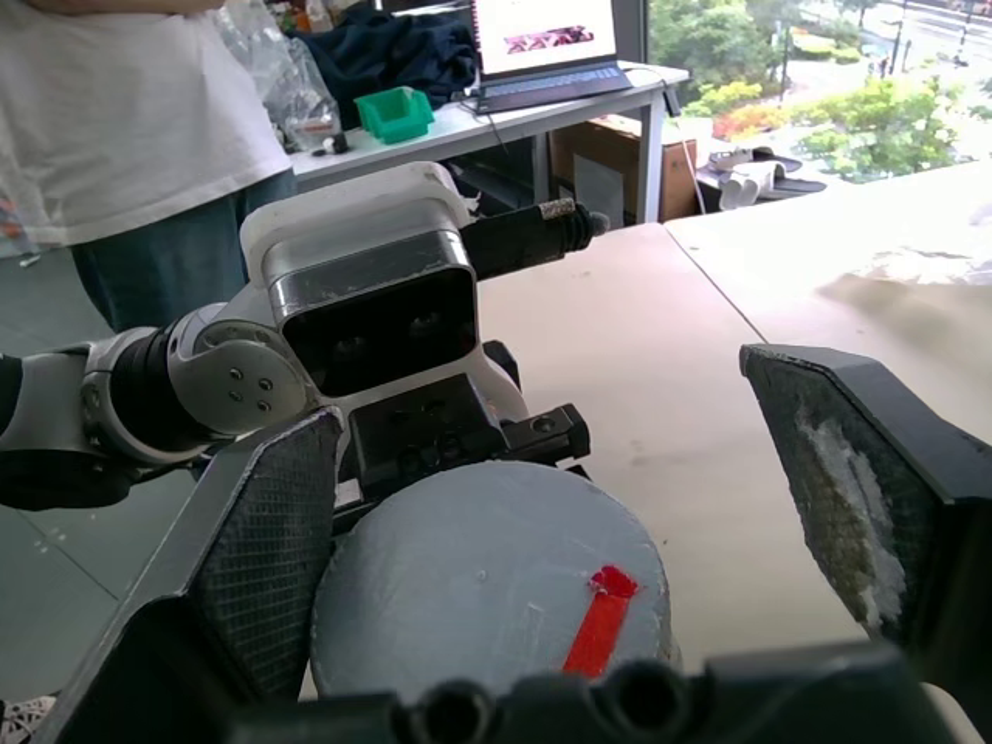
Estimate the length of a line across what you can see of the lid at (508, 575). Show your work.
True size ≈ 4.8 cm
Edge pixels: (315, 604), (657, 553)
Size in the image = √((657 − 315)² + (604 − 553)²) = 346 px
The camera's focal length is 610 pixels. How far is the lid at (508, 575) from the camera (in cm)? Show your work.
Distance = focal length × true size / size in the image = 610 × 4.8 / 346 = 8.5 cm
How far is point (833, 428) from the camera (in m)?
0.074
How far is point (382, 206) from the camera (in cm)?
13.0
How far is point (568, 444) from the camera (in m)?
0.161
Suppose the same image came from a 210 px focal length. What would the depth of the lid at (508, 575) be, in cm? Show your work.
Distance = focal length × true size / size in the image = 210 × 4.8 / 346 = 2.9 cm
